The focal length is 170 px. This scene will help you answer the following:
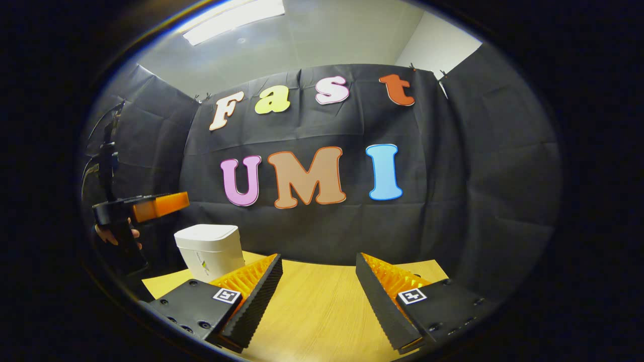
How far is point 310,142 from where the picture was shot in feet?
2.417

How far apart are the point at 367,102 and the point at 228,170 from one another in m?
0.859

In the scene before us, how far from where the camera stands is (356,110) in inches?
27.44

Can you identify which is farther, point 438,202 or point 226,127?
point 226,127

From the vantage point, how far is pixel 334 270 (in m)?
0.650

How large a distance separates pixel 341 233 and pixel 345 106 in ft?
2.326

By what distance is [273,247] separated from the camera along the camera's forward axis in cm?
82.3

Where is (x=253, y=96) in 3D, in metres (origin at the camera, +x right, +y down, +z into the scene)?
(-0.421, -0.751, 0.834)

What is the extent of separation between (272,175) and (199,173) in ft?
1.789

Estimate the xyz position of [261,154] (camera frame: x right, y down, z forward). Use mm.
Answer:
(-286, -249, 791)

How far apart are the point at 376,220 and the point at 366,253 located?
183 millimetres

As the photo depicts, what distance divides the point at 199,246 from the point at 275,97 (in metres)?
0.950

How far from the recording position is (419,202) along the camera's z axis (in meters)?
0.650

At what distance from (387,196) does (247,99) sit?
1.071 meters

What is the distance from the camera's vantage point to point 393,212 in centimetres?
68.0

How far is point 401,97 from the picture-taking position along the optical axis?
2.169ft

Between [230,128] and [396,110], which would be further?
[230,128]

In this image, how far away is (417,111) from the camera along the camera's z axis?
0.644 m

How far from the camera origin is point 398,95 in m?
0.664

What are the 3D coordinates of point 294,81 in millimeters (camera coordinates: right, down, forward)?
(-148, -823, 792)
